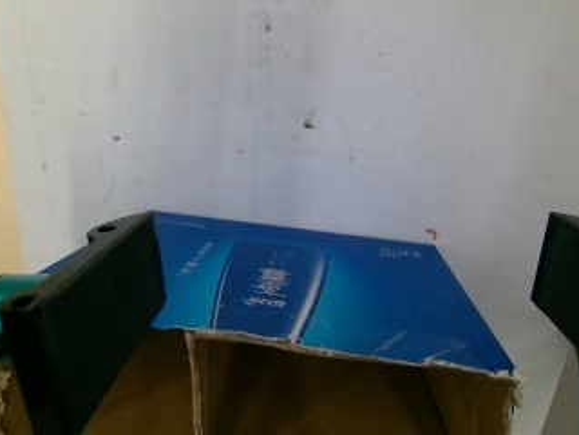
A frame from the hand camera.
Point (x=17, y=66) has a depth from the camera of 309mm.
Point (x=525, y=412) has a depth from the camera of 359mm.
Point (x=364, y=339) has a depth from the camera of 180mm.
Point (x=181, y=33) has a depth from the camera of 292mm.
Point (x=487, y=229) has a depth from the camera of 313mm.
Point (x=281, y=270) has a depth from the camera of 242mm.
